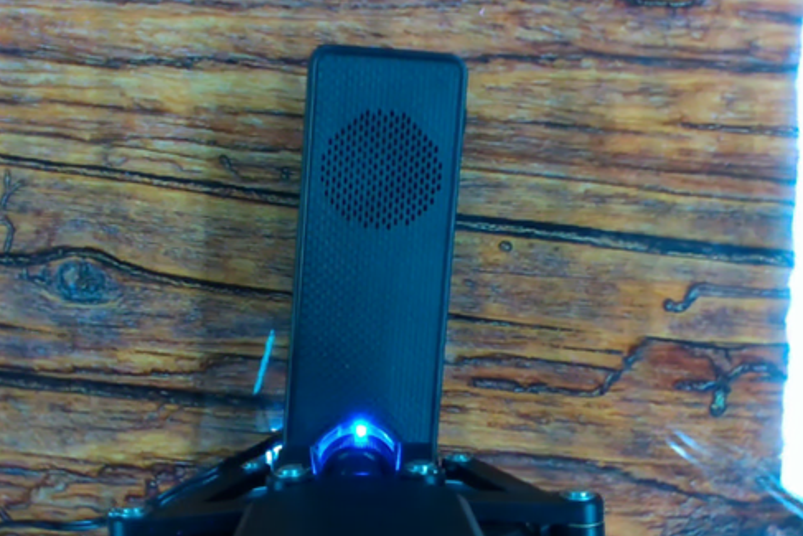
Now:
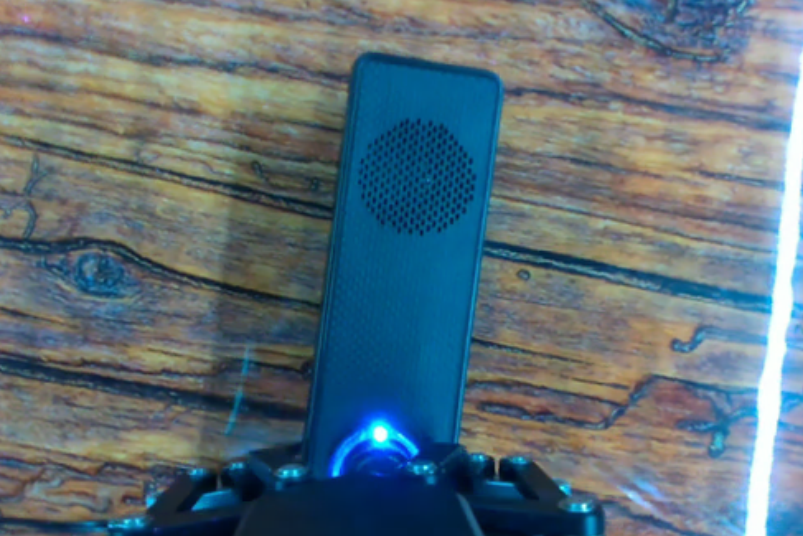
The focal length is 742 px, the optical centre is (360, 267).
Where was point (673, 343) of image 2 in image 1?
[665, 304]
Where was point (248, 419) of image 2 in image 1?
[239, 412]
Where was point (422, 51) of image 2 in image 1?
[382, 26]
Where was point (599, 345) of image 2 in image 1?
[588, 311]
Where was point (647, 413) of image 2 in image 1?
[642, 376]
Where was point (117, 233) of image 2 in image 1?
[94, 239]
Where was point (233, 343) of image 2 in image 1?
[218, 339]
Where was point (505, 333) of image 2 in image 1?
[491, 307]
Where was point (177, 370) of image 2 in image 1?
[166, 369]
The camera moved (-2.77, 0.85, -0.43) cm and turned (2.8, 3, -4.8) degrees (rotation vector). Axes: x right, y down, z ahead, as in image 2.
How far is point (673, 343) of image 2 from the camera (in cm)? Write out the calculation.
In image 1: (665, 304)
Lens distortion: small
With the camera's turn undone = (665, 304) rotated by (-2.8, -3, 4.8) degrees = (616, 363)
Disparity in x = 616 - 673 = -57 px
Pixels from centre = 616 - 360 = 256 px
Depth = (focal length · move right - pixels from centre · move ahead) / disparity = (742 · (-2.77) - 256 · (-0.43)) / (-57) = (-2055.34 - (-110.08)) / (-57) = -1945.26 / (-57) = 34.1 cm
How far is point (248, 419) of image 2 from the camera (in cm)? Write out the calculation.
In image 1: (239, 412)
Lens distortion: small
With the camera's turn undone = (239, 412) rotated by (-2.8, -3, 4.8) degrees = (184, 439)
Disparity in x = 184 - 248 = -64 px
Pixels from centre = 184 - 360 = -176 px
Depth = (focal length · move right - pixels from centre · move ahead) / disparity = (742 · (-2.77) - (-176) · (-0.43)) / (-64) = (-2055.34 - 75.68) / (-64) = -2131.02 / (-64) = 33.3 cm
